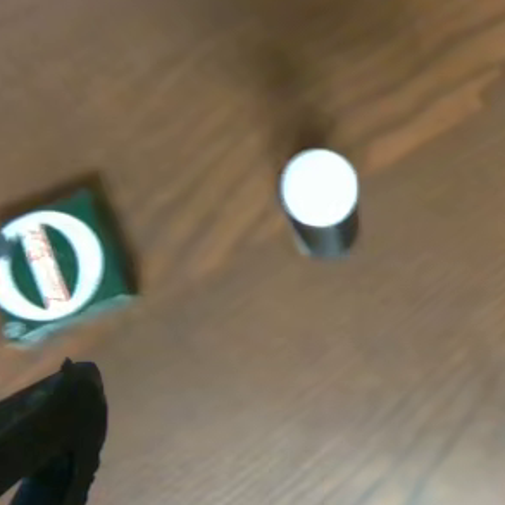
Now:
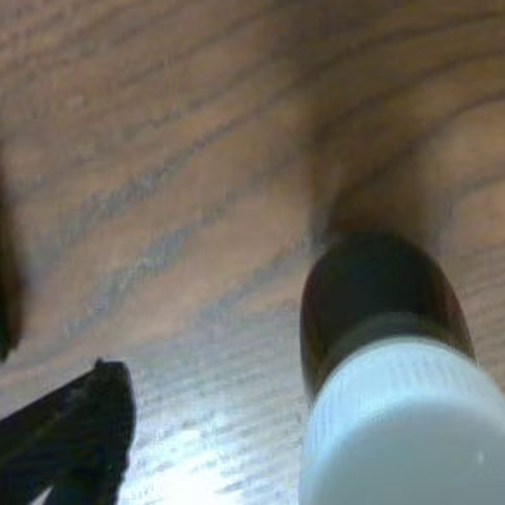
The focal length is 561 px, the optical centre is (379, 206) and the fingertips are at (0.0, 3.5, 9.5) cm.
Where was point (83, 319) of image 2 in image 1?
[171, 267]
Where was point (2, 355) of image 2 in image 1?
[137, 292]
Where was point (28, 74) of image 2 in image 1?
[119, 151]
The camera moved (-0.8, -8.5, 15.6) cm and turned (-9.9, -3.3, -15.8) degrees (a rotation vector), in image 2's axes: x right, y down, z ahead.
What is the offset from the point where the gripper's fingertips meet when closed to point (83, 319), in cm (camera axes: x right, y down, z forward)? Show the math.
Same point in image 1: (171, 267)
Lens distortion: small
With the camera's turn undone = (171, 267) rotated by (9.9, 3.3, 15.8) degrees = (210, 117)
Disparity in y = 117 - 319 = -202 px
Pixels from centre = 117 - 206 = -89 px
Depth = (focal length * move down - pixels from centre * move ahead) / disparity = (561 * (-8.5) - (-89) * 15.6) / (-202) = (-4768.5 - (-1388.4)) / (-202) = -3380.1 / (-202) = 16.7 cm
Right of the camera = (x - centre x) * depth / focal length = (83 - 379) * 16.7 / 561 = -8.8 cm
Down from the camera = (y - centre y) * depth / focal length = (319 - 206) * 16.7 / 561 = 3.4 cm
From the fingertips = (right, down, depth) - fingertips = (-8.8, 3.4, 16.7) - (0.0, 3.5, 9.5) = (-8.8, -0.1, 7.2) cm
Between the fingers? no
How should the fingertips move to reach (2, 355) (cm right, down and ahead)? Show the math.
Same point in image 1: (137, 292)
Lens distortion: small
With the camera's turn undone = (137, 292) rotated by (9.9, 3.3, 15.8) degrees = (174, 132)
Disparity in y = 132 - 355 = -223 px
Pixels from centre = 132 - 206 = -74 px
Depth = (focal length * move down - pixels from centre * move ahead) / disparity = (561 * (-8.5) - (-74) * 15.6) / (-223) = (-4768.5 - (-1154.4)) / (-223) = -3614.1 / (-223) = 16.2 cm
Right of the camera = (x - centre x) * depth / focal length = (2 - 379) * 16.2 / 561 = -10.9 cm
Down from the camera = (y - centre y) * depth / focal length = (355 - 206) * 16.2 / 561 = 4.3 cm
From the fingertips = (right, down, depth) - fingertips = (-10.9, 4.3, 16.2) - (0.0, 3.5, 9.5) = (-10.9, 0.8, 6.7) cm
Between the fingers? no
